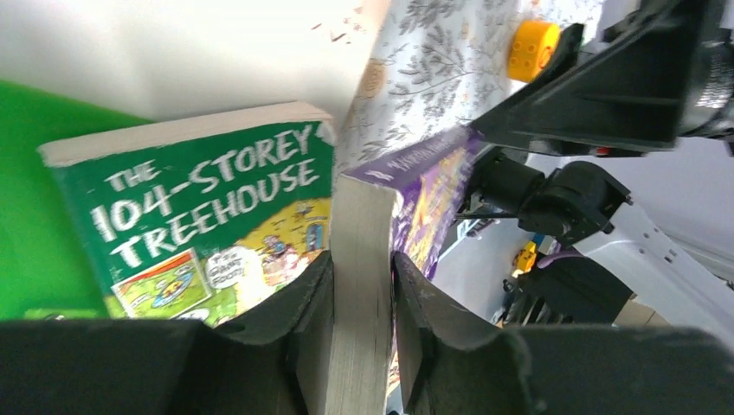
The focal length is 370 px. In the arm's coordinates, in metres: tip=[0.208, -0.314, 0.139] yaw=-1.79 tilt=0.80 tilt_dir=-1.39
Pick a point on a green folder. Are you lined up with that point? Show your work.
Green folder: at (47, 280)
Spot straight below the gripper: (254, 180)
Offset right in the picture: about -0.102 m
Offset up in the picture: about -0.033 m
Picture right, in the arm's axes = (cos(yaw), sin(yaw)) = (cos(-1.79), sin(-1.79)) = (-0.217, -0.976)
Picture up, in the arm's axes = (-sin(yaw), cos(yaw)) = (0.976, -0.217)
Move = offset right * picture right + offset up * picture up = -0.102 * (-0.217, -0.976) + (-0.033) * (0.976, -0.217) = (-0.010, 0.107) m
Goal = tip + move = (0.208, -0.314) + (-0.010, 0.107) = (0.198, -0.207) m
Length of the move = sqrt((-0.010)^2 + 0.107^2) = 0.107 m
Lined up (within 0.02 m)? 0.107 >= 0.02, so no
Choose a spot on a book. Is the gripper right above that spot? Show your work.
Book: at (197, 194)
Spot straight below the gripper: (254, 180)
Offset right in the picture: about -0.030 m
Offset up in the picture: about 0.003 m
Picture right, in the arm's axes = (cos(yaw), sin(yaw)) = (cos(-1.79), sin(-1.79)) = (-0.217, -0.976)
Picture up, in the arm's axes = (-sin(yaw), cos(yaw)) = (0.976, -0.217)
Move = offset right * picture right + offset up * picture up = -0.030 * (-0.217, -0.976) + 0.003 * (0.976, -0.217) = (0.009, 0.029) m
Goal = tip + move = (0.208, -0.314) + (0.009, 0.029) = (0.217, -0.285) m
Length of the move = sqrt(0.009^2 + 0.029^2) = 0.030 m
Lined up (within 0.02 m)? 0.030 >= 0.02, so no
